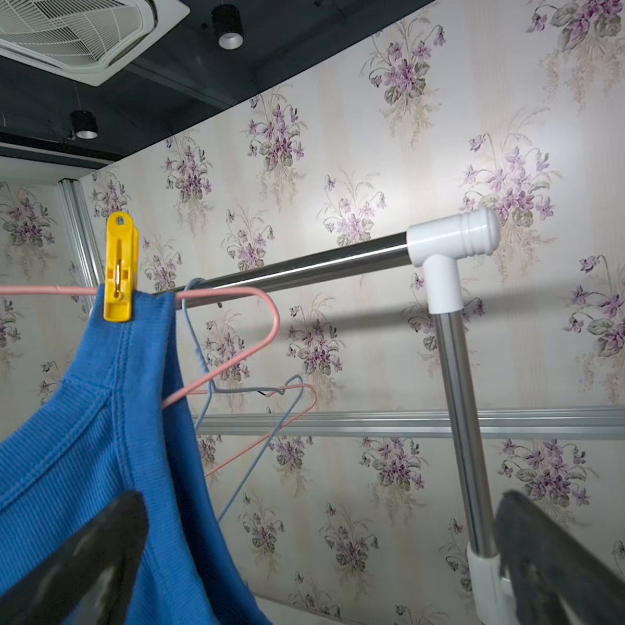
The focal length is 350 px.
Operator: Current distance from fingertips to the glossy yellow clothespin @ <123, 235>, in centimeters? Format: JSON
Robot: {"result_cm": 16.4}
